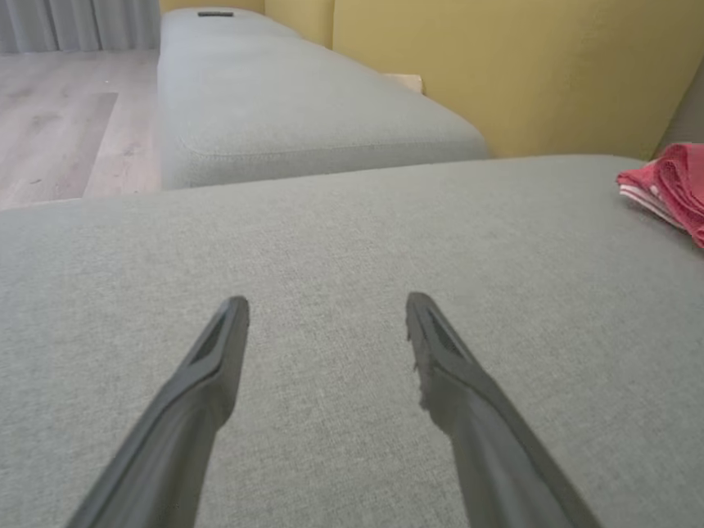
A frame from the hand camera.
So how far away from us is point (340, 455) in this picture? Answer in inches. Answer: roughly 6.7 inches
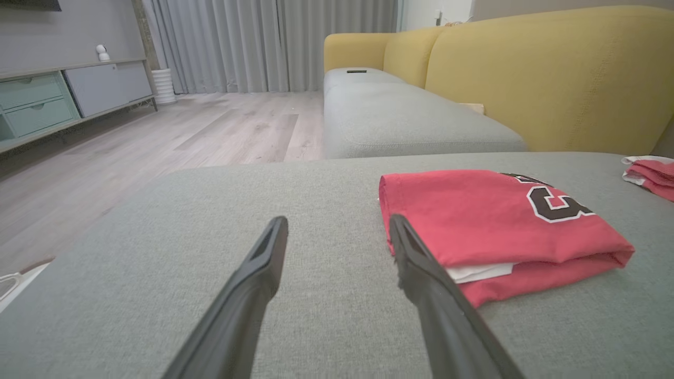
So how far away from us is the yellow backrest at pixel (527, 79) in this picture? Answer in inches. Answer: roughly 30.5 inches
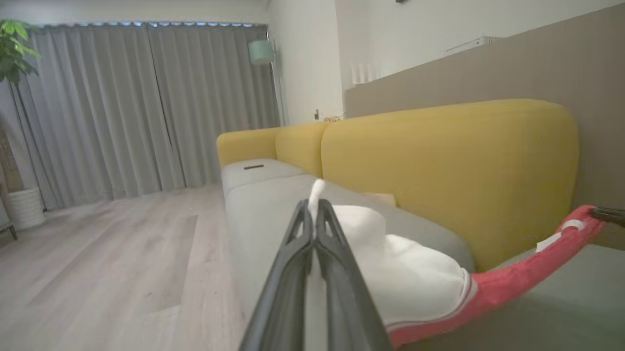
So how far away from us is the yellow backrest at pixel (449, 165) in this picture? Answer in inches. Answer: roughly 27.0 inches
